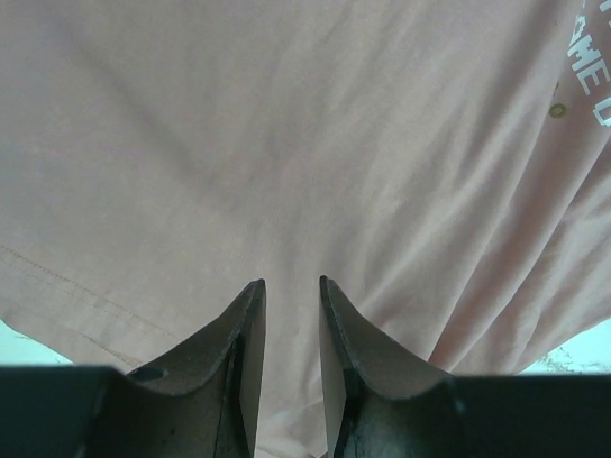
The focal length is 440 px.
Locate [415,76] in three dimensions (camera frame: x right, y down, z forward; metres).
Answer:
(0.051, -0.070, 0.205)

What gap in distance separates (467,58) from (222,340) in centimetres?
17.9

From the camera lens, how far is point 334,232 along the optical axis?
24.4 centimetres

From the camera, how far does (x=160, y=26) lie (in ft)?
0.57

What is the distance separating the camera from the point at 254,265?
245mm

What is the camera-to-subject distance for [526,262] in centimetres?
27.3

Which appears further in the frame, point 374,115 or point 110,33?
point 374,115

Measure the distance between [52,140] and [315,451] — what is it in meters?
0.30

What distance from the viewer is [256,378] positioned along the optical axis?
0.408 feet

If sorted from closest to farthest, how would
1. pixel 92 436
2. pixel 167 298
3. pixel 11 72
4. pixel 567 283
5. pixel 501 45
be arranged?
pixel 92 436, pixel 11 72, pixel 501 45, pixel 167 298, pixel 567 283

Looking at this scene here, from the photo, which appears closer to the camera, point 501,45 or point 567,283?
point 501,45

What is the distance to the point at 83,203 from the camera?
0.20 m

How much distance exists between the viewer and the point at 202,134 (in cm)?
20.1

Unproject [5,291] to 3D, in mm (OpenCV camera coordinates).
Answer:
(-154, 32, 219)

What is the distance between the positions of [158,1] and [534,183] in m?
0.22

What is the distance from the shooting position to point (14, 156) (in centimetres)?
18.8

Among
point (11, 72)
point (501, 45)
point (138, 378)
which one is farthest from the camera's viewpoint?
point (501, 45)

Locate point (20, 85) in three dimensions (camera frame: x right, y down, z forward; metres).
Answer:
(-0.116, -0.058, 0.174)

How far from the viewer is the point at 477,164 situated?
0.23m

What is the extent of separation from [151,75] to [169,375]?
0.492 ft

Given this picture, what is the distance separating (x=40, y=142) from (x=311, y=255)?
0.14 meters

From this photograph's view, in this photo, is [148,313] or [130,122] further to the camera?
[148,313]

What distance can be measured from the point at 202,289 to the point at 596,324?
0.30 m
